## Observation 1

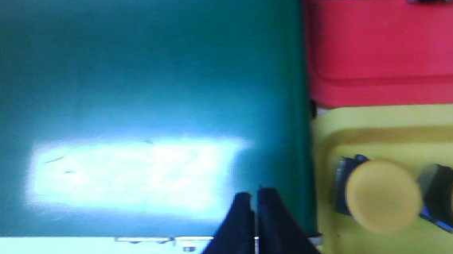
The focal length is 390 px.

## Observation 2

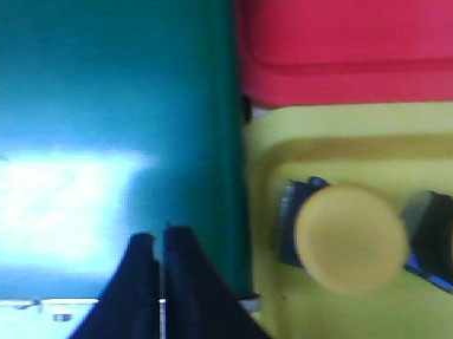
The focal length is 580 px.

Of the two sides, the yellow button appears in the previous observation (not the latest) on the right.
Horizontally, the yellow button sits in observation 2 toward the right.
